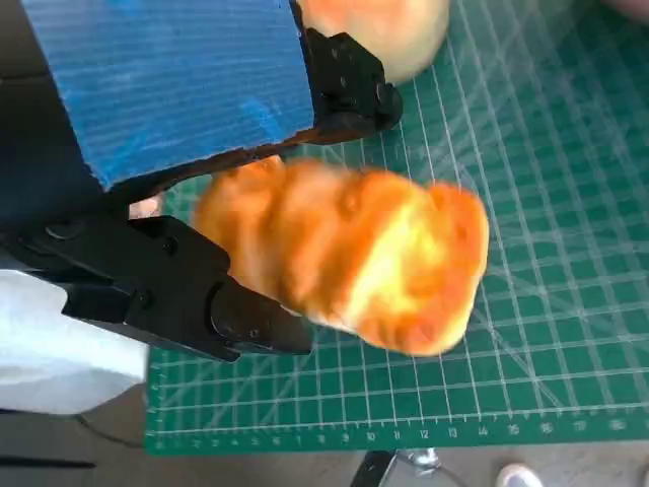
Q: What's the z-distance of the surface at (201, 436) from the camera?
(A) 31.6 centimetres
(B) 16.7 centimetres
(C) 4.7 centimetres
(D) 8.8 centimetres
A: B
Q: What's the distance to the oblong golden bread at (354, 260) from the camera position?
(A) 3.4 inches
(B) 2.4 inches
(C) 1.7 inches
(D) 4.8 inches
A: D
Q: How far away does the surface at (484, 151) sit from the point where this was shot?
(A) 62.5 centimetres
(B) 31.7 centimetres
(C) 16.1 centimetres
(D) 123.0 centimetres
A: C
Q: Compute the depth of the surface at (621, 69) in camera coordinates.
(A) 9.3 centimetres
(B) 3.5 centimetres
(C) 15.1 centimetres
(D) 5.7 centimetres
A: C
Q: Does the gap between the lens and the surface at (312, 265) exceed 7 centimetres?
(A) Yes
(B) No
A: A
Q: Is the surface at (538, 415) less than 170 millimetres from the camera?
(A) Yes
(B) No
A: A
